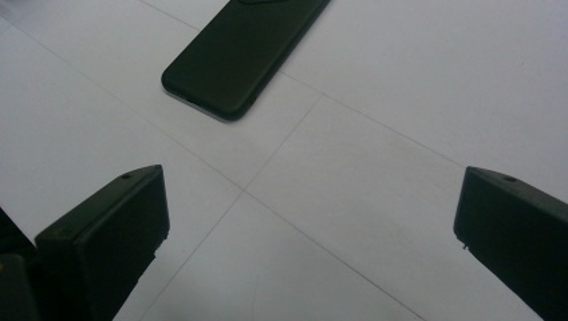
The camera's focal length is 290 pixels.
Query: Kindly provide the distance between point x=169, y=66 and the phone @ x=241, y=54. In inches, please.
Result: 2.3 inches.
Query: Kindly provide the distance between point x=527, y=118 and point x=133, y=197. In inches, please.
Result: 9.3 inches.
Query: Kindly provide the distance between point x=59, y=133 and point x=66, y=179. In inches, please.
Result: 1.7 inches.
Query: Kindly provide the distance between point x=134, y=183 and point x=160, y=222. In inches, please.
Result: 0.6 inches.
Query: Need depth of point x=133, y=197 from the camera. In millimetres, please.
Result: 73 millimetres.
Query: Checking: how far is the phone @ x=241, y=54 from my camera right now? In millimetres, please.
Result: 227 millimetres.
